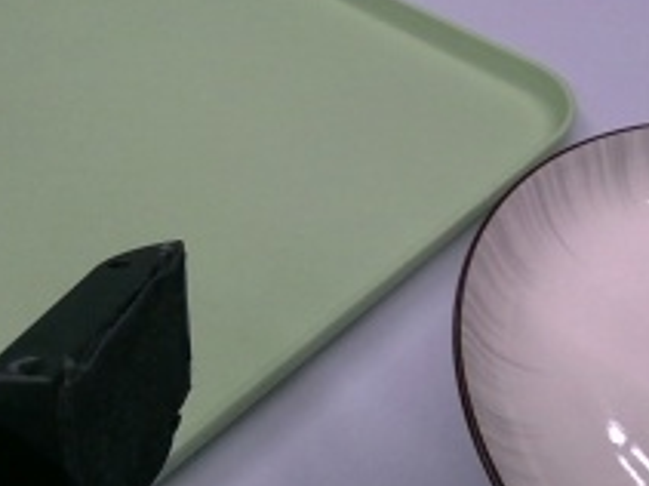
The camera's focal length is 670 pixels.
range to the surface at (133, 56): 31.1 cm.
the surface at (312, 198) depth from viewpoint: 24.0 cm.
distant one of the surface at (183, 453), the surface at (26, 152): The surface at (26, 152).
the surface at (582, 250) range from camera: 20.5 cm.
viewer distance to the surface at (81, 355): 6.9 cm.
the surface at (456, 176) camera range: 24.0 cm.
